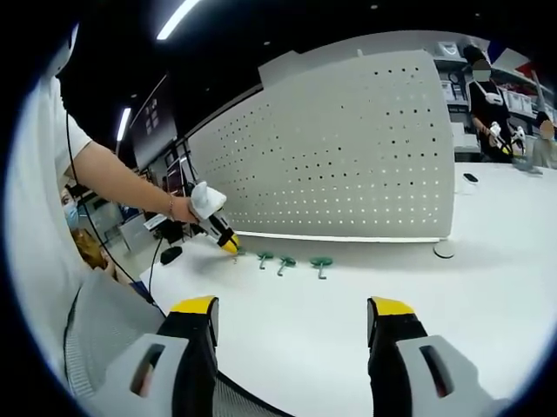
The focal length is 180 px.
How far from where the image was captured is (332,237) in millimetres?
420

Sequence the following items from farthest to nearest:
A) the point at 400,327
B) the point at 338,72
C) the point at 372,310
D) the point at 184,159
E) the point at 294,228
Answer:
the point at 184,159 → the point at 294,228 → the point at 338,72 → the point at 372,310 → the point at 400,327

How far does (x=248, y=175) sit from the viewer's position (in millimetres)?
470

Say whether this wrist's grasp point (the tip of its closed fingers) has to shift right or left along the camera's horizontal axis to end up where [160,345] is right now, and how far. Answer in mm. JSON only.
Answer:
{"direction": "left", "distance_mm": 65}

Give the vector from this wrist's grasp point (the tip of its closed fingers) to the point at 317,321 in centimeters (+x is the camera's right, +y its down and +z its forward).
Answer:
(2.9, 10.0, 10.4)

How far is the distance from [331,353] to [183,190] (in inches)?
36.85

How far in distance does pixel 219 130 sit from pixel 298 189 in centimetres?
28.1

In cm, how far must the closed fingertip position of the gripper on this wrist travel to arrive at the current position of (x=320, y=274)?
20.8

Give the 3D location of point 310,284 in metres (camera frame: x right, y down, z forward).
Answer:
(0.038, 0.127, 0.309)

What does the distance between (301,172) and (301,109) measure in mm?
134

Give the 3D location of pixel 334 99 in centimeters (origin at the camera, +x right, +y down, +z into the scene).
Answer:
(8.3, -20.9, 28.3)

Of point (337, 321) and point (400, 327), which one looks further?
point (337, 321)

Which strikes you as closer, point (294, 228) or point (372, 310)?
point (372, 310)

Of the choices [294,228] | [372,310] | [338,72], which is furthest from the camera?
[294,228]

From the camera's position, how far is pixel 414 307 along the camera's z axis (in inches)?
7.46

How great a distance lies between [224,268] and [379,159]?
425mm

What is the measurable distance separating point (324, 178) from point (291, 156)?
0.08 m

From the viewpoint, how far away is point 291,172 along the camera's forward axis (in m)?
0.40

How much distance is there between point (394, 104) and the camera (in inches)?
9.19

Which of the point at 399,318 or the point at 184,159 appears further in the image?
the point at 184,159

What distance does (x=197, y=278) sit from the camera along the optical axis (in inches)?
16.08

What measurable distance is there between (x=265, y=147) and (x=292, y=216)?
0.18m

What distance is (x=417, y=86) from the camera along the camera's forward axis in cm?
19.4

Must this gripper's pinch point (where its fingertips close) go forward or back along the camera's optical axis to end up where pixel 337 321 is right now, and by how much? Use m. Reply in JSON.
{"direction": "forward", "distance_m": 0.093}

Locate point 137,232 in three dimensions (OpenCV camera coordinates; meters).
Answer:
(-3.405, 0.427, 3.093)

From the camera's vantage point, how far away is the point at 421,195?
0.903ft

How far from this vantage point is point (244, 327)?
246mm
